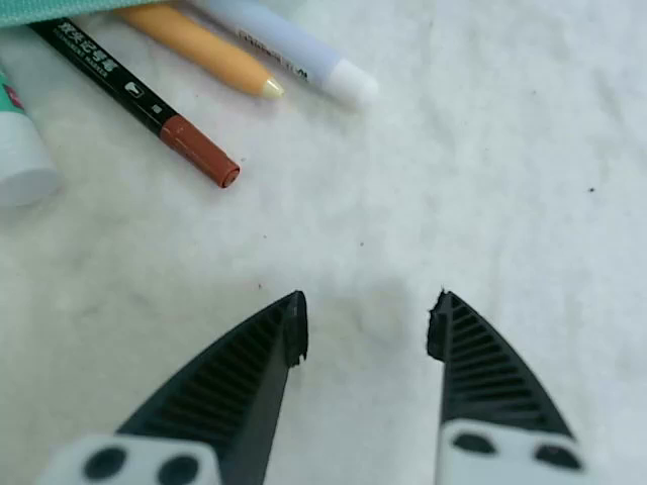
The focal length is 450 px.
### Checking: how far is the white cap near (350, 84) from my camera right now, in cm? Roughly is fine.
16 centimetres

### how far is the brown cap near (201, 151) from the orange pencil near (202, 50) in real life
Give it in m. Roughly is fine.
0.04 metres

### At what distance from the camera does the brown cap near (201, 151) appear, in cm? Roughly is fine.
15 centimetres

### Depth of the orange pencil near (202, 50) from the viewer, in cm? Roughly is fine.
16 centimetres

